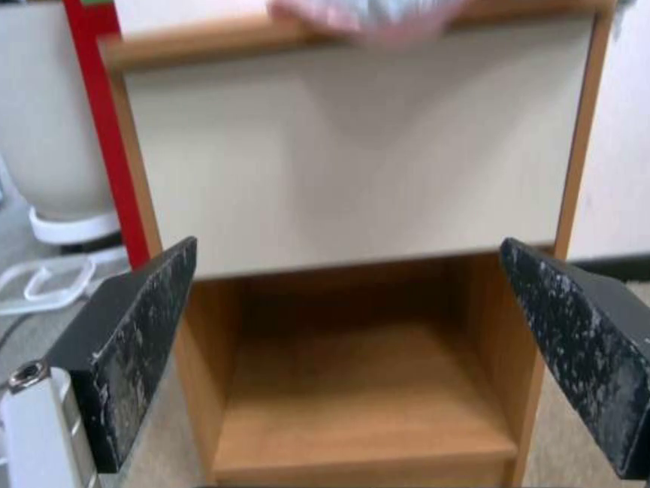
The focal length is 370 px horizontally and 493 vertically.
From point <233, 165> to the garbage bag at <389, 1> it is 15.4 centimeters.
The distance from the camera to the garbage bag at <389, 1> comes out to 23.9 centimeters.
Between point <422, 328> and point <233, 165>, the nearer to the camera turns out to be point <233, 165>.
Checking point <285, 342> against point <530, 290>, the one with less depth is point <530, 290>.
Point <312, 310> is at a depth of 64.1 centimeters.
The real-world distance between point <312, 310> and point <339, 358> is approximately 10.3 centimeters.
